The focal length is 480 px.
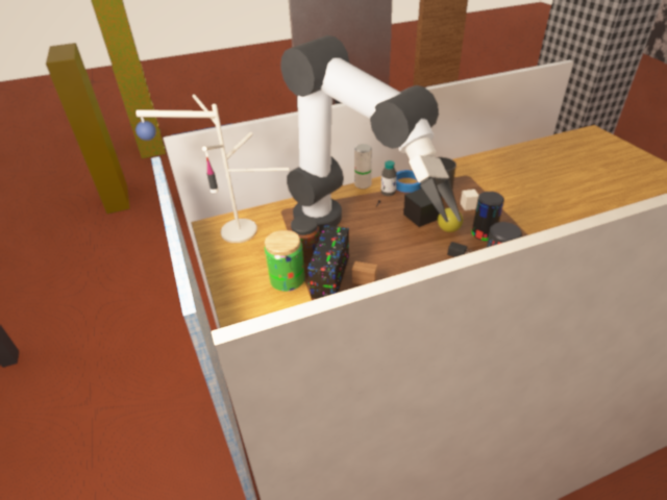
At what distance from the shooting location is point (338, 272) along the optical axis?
3.657 ft

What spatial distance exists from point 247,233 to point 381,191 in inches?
17.23

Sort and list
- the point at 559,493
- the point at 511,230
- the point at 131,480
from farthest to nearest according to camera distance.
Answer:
the point at 131,480, the point at 559,493, the point at 511,230

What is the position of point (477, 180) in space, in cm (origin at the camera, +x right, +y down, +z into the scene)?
(46.0, -22.1, 152.2)

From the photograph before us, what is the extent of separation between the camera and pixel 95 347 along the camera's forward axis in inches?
78.43

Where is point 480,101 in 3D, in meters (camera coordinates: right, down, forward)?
(0.547, -0.551, 1.772)

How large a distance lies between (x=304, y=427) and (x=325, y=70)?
2.449 feet

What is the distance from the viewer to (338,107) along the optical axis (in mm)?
1570

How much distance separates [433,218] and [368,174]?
258 millimetres

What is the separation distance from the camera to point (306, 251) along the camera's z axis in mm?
1215

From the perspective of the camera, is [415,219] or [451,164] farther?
[451,164]

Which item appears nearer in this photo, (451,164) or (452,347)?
(452,347)

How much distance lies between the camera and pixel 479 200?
1226 mm

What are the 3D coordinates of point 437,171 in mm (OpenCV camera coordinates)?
(228, -173, 1048)

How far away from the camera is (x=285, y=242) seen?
1.103 m

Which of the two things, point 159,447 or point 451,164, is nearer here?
point 451,164

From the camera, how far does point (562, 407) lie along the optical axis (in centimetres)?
102.4

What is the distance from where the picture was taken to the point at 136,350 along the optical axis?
197.2cm

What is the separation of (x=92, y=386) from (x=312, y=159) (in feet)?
4.317

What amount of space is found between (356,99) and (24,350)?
179.9 cm

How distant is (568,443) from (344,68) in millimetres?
1051

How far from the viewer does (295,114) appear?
1535 millimetres

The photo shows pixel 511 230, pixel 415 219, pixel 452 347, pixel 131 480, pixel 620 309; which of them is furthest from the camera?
pixel 131 480
